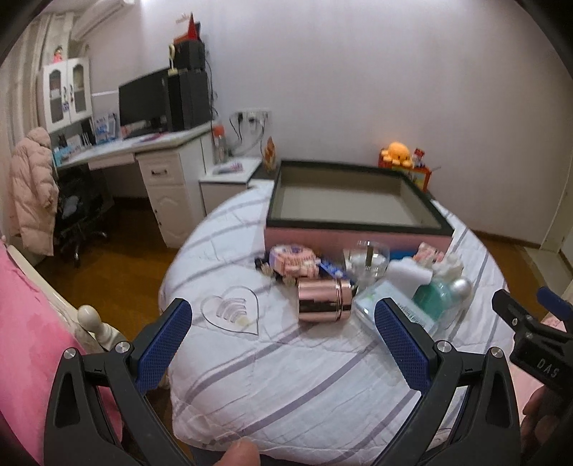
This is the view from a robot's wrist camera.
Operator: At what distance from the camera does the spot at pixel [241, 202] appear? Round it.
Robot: Approx. 16 in.
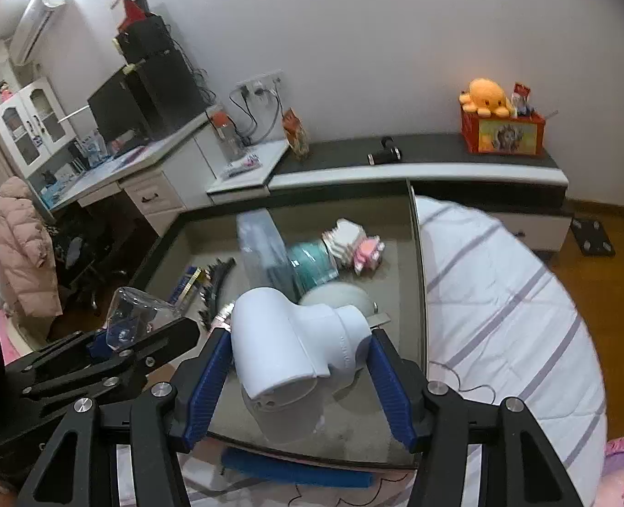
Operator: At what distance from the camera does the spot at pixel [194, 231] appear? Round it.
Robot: Approx. 14 in.
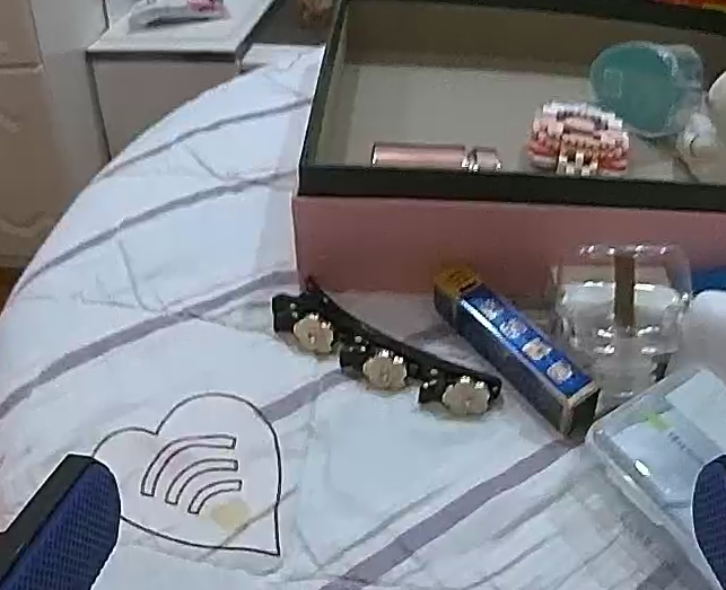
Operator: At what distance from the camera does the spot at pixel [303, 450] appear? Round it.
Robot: Approx. 9 in.
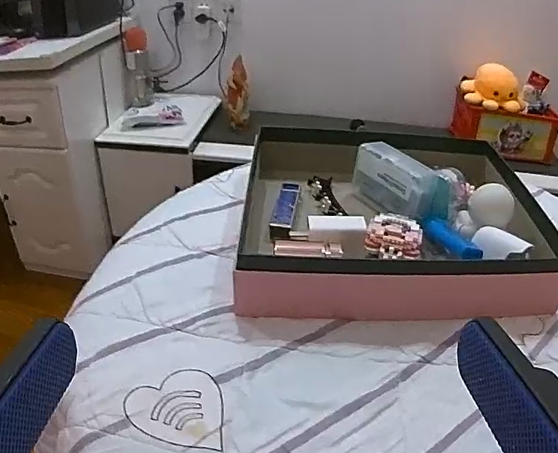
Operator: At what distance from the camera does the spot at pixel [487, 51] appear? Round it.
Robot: Approx. 53 in.
